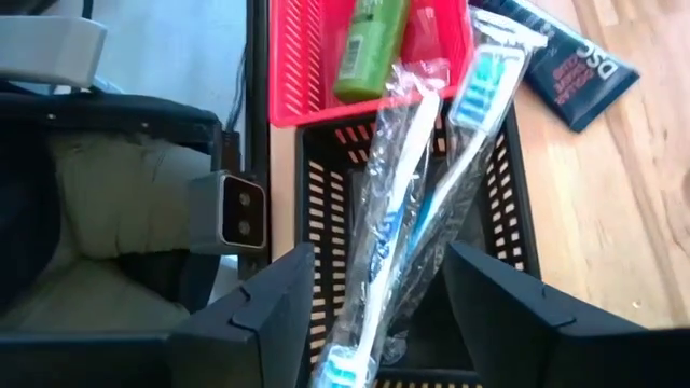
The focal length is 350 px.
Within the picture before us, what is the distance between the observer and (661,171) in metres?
0.185

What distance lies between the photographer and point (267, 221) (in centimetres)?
24.6

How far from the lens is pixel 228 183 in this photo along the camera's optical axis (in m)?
0.208

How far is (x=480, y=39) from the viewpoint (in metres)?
0.155

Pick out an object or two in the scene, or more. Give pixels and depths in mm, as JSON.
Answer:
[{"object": "black basket", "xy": [507, 205], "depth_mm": 170}]

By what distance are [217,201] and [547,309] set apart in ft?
0.587

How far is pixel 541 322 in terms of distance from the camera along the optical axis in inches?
2.39

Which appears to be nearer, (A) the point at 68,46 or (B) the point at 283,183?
(B) the point at 283,183

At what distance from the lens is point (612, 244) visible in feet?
0.604

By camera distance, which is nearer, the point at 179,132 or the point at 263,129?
the point at 263,129

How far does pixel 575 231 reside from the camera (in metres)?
0.191

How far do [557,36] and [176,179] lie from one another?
0.511m

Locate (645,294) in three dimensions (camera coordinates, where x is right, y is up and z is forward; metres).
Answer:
(0.149, -0.052, 0.175)

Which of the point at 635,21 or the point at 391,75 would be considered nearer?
the point at 391,75

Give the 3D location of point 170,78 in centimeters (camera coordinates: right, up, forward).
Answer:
(-72.2, 45.8, 137.7)

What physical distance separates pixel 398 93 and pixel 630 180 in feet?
0.451

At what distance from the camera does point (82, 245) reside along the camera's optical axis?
0.530m

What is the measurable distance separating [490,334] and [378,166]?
100 millimetres
